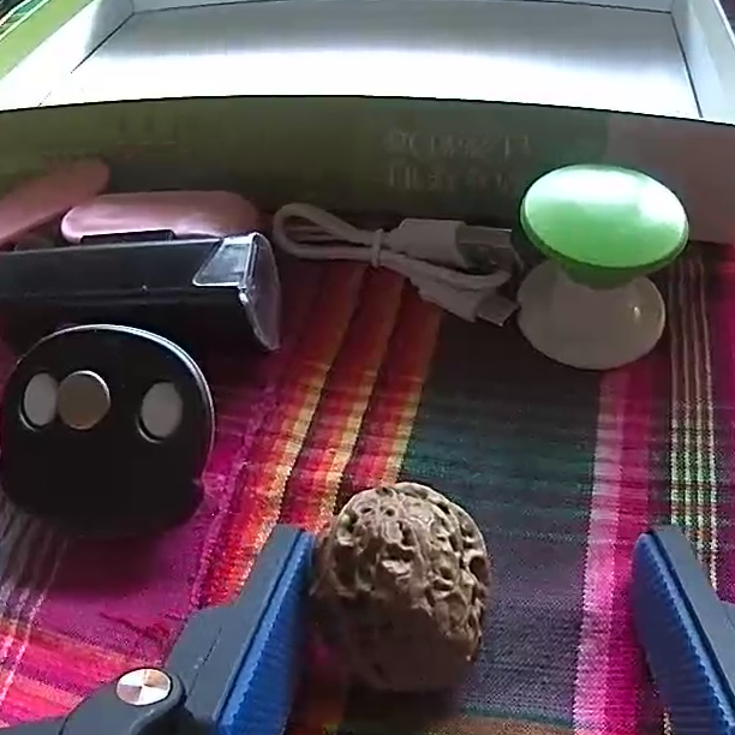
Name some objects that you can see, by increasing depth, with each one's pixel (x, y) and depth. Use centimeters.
1. brown walnut: [398, 596]; 10.0 cm
2. green and white knob: [601, 232]; 13.9 cm
3. white USB cable: [465, 269]; 16.6 cm

